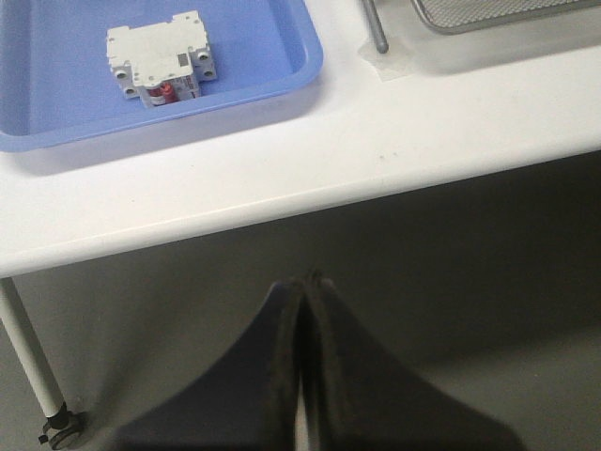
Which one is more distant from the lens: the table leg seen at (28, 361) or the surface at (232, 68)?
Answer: table leg seen at (28, 361)
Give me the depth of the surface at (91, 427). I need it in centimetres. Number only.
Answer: 96.9
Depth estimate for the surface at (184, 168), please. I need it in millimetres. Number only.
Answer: 349
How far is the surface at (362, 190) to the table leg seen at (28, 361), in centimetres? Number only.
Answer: 68.0
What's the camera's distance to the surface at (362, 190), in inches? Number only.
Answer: 13.3
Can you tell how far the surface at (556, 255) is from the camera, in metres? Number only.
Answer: 1.054
